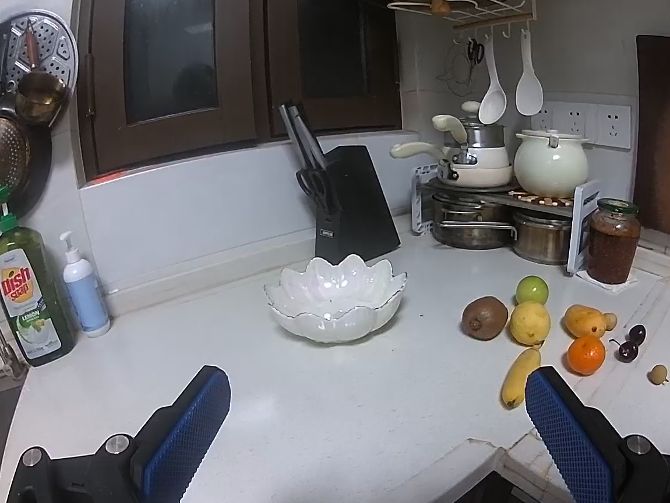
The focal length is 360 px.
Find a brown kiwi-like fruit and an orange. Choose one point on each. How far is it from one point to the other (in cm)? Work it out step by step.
Brown kiwi-like fruit: at (486, 314), depth ≈ 43.8 cm
Orange: at (586, 353), depth ≈ 35.1 cm
Gap in the image plane ≈ 10.8 cm
Depth gap = 43.8 - 35.1 = 8.7 cm
Total distance = √(gap in the image plane² + depth gap²) = √(10.8² + 8.7²) = 13.9 cm
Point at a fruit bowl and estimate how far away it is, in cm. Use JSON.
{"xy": [328, 303], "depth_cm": 55.5}
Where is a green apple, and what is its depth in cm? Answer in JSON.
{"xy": [532, 287], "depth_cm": 49.4}
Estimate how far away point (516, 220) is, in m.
0.686
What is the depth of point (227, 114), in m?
0.601
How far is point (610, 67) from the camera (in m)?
0.537
